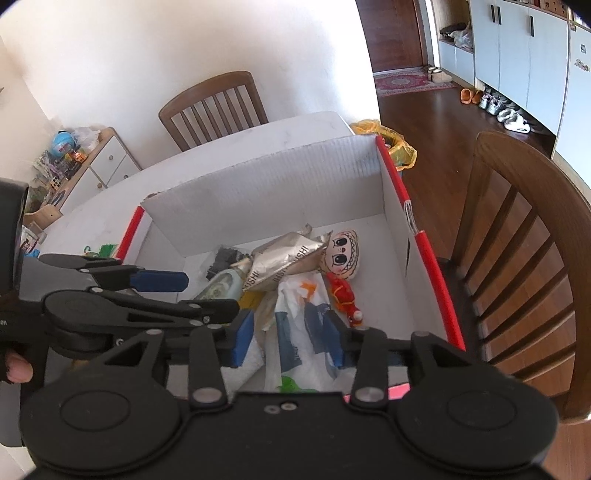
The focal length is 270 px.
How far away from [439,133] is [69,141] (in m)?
2.254

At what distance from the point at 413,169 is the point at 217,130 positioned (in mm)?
1082

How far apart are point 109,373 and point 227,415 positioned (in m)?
0.035

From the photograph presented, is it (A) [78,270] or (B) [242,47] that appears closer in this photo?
(A) [78,270]

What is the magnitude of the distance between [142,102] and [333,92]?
92.3cm

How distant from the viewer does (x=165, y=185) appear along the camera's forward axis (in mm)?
538

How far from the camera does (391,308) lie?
243 mm

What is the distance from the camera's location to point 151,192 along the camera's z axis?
545 mm

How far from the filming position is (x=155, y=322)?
0.409 ft

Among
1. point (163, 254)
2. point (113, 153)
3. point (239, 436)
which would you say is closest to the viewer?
point (239, 436)

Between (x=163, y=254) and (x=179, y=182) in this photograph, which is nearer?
(x=163, y=254)

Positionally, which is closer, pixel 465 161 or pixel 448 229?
pixel 448 229

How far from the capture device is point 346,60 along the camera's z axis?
0.997 meters

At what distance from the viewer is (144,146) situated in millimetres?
1240

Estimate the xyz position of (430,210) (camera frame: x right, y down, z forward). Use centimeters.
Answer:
(68.3, -20.5, 121.3)

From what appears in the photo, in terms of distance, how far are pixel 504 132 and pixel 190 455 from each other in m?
2.261

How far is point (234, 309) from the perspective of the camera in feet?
0.586

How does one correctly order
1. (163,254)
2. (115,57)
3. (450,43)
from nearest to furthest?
(163,254) → (115,57) → (450,43)

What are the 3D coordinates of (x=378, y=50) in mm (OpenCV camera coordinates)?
(901, -2063, 2137)

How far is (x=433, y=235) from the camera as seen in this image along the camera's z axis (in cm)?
112.8

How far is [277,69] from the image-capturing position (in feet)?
3.362

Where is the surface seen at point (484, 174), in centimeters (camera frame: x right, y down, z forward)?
(33.8, -13.6, 37.8)

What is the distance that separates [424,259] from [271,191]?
0.608 ft
